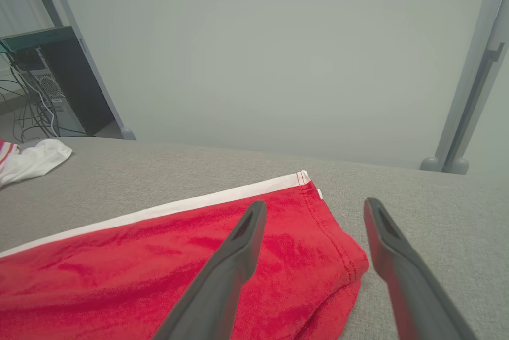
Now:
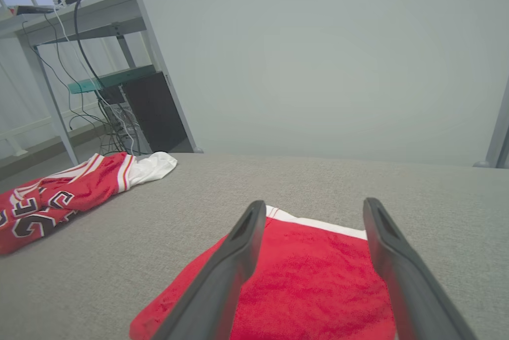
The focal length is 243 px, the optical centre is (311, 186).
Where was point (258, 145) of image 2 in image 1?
[196, 128]
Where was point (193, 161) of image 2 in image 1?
[92, 151]
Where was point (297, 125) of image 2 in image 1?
[239, 108]
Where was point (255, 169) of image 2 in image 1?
[166, 165]
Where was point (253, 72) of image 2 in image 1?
[183, 42]
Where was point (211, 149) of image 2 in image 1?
[141, 130]
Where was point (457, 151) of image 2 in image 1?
[407, 146]
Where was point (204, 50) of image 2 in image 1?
[122, 10]
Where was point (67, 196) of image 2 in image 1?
out of view
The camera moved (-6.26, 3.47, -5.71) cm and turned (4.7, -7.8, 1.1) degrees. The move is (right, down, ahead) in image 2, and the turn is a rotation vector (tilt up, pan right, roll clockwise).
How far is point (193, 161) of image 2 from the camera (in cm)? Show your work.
In image 1: (92, 151)
Lens distortion: too large to triangulate
Depth ≈ 50.4 cm
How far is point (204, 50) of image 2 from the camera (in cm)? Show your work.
In image 1: (122, 10)
Lens distortion: too large to triangulate
Depth ≈ 69.5 cm
